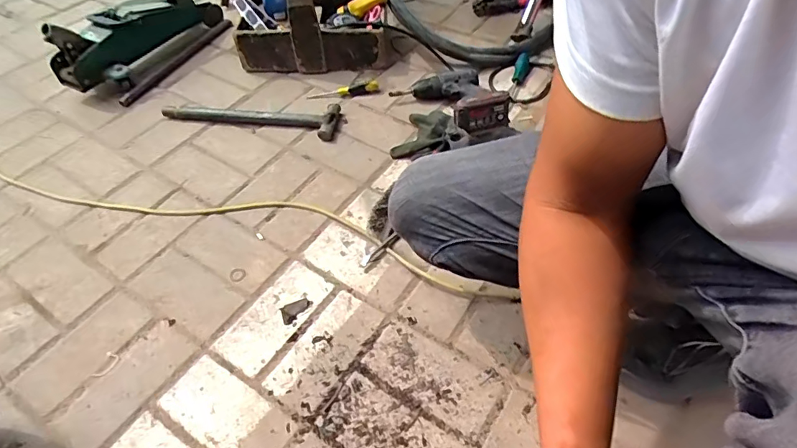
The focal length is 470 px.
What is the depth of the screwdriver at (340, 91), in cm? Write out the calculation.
Edges: (307, 98), (378, 83)
Physical size parallel to the image plane ≈ 16.7 cm
Size in pixels = √((378 − 307)² + (98 − 83)²) = 73 px
Depth = focal length × physical size / size in pixels = 470 × 16.7 / 73 = 107.5 cm
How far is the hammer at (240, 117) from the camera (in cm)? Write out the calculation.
Edges: (168, 117), (342, 114)
Physical size parallel to the image plane ≈ 38.1 cm
Size in pixels = √((342 − 168)² + (117 − 114)²) = 174 px
Depth = focal length × physical size / size in pixels = 470 × 38.1 / 174 = 102.9 cm
